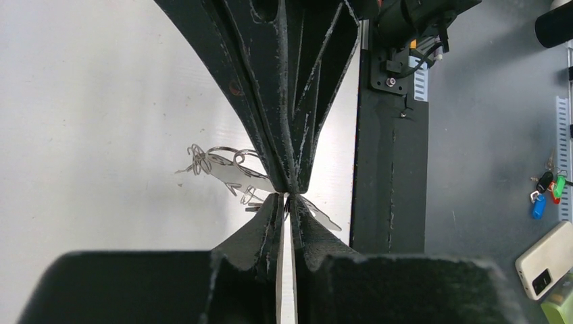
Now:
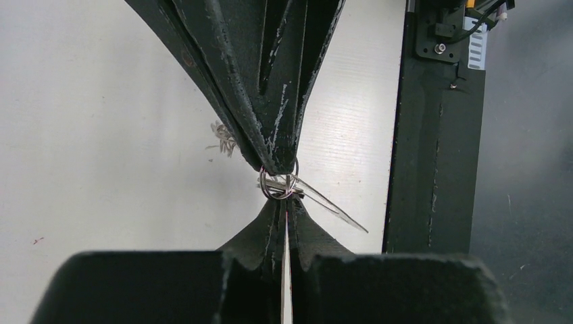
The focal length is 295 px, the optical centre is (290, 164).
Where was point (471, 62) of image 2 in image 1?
[416, 94]
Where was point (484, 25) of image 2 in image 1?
[425, 63]
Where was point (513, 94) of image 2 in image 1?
[451, 122]
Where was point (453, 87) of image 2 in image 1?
[403, 116]
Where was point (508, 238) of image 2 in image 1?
[455, 250]
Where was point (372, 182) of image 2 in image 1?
[337, 203]
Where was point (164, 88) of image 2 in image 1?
[131, 112]
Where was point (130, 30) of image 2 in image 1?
[95, 53]
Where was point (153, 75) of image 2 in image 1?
[119, 100]
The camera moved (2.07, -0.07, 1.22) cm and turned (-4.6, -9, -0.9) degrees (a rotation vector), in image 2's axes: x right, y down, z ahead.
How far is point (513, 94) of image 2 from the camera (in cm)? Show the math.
Match in image 1: (451, 122)
Lens distortion: small
Without the rotation = (451, 122) rotated by (4.6, 9, 0.9) degrees = (522, 95)
Parallax in x = 522 - 513 = 9 px, too small to triangulate
Estimated depth: about 43.0 cm
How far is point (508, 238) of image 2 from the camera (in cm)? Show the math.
Match in image 1: (455, 250)
Lens distortion: small
Without the rotation = (455, 250) rotated by (4.6, 9, 0.9) degrees = (516, 236)
Parallax in x = 516 - 508 = 8 px, too small to triangulate
Estimated depth: about 43.1 cm
